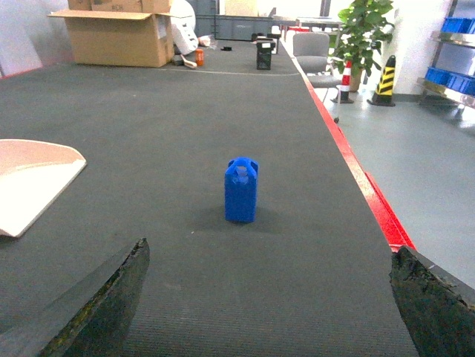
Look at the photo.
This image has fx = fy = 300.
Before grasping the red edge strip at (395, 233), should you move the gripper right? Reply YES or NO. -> YES.
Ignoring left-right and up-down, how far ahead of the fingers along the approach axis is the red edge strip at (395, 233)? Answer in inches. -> 10.7
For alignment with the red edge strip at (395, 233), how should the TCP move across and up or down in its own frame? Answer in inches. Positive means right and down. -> [8.3, 8.5]
